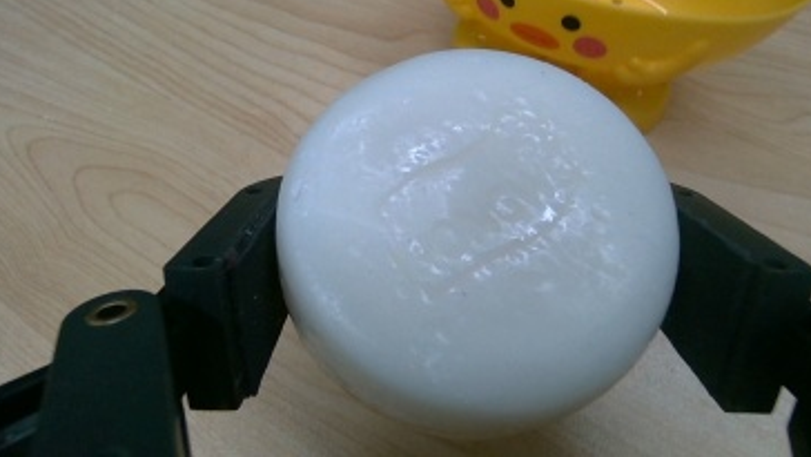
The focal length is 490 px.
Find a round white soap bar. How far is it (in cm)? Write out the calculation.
Position in the image: (477, 226)
Opposite edges: (336, 102), (613, 379)
Size in the image = √((613 − 336)² + (379 − 102)²) = 392 px
Actual size ≈ 6.1 cm
Depth = focal length × actual size ÷ size in the image = 490 × 6.1 ÷ 392 = 7.6 cm
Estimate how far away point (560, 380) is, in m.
0.07
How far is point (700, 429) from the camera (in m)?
0.12
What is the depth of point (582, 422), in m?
0.13
